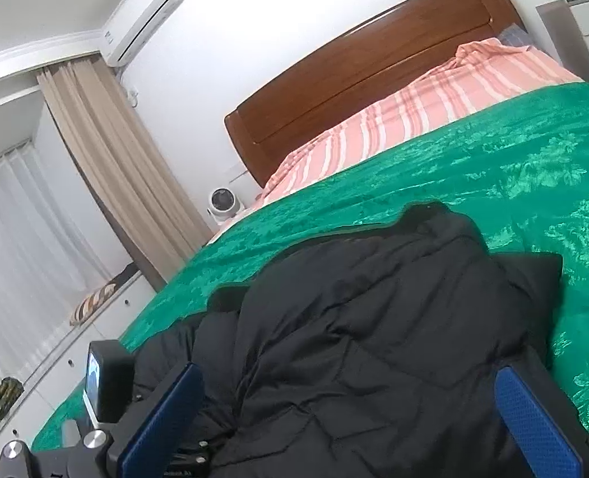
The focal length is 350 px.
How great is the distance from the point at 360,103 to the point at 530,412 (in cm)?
185.1

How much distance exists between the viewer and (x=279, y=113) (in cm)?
198.1

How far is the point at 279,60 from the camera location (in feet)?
6.242

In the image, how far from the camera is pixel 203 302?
31.00 inches

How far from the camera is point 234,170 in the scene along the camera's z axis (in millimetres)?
2421

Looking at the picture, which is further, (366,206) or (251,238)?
(251,238)

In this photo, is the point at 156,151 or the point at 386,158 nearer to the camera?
the point at 386,158

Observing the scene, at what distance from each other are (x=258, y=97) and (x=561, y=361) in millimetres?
2130

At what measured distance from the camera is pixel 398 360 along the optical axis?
0.529ft

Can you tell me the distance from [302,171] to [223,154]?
39.93 inches

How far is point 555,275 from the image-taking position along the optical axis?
19.1 cm

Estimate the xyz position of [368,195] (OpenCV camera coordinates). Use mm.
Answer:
(153, -92, 710)

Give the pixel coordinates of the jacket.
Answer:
(360, 373)

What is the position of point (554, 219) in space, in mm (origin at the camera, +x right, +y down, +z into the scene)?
(254, -24, 271)

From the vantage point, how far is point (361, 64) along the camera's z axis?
165.6 cm

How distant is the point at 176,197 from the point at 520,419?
277.5 centimetres

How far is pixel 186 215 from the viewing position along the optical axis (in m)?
2.644
